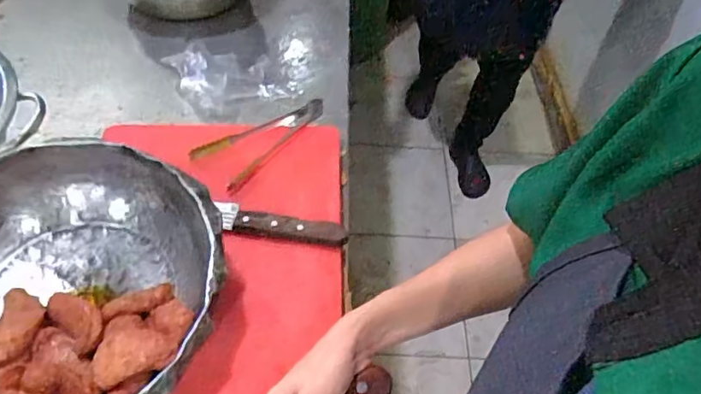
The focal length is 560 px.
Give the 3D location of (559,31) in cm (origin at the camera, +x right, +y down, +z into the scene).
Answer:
(75.0, -59.1, 204.5)

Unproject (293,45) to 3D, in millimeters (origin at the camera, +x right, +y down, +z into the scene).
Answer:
(-96, -255, 962)

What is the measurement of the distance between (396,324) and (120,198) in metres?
0.326

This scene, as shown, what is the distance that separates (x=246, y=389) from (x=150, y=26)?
69.0 centimetres

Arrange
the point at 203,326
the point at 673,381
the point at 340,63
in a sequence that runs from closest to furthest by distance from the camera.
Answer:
the point at 673,381, the point at 203,326, the point at 340,63

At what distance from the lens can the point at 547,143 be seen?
2.167 m

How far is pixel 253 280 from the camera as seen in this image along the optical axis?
59.1 centimetres

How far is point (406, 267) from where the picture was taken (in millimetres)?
1761

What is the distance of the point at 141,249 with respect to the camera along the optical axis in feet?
1.891

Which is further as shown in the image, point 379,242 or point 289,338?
point 379,242

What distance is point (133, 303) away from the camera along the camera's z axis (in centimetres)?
51.8

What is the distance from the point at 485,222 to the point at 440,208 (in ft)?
0.537

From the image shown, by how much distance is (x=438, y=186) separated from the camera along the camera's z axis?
6.696 feet

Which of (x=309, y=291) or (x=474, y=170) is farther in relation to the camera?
(x=474, y=170)

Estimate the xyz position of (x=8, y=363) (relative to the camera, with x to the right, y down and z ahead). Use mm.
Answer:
(-301, 147, 481)

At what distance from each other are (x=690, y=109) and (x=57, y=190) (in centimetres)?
55.6

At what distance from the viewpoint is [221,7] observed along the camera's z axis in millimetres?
966

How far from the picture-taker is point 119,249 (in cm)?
57.6

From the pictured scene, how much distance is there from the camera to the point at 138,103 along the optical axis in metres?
0.825

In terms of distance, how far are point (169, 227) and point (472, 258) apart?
31.1 centimetres

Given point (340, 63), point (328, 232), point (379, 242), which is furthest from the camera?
point (379, 242)

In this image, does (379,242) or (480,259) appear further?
(379,242)

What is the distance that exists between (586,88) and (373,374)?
1.950m
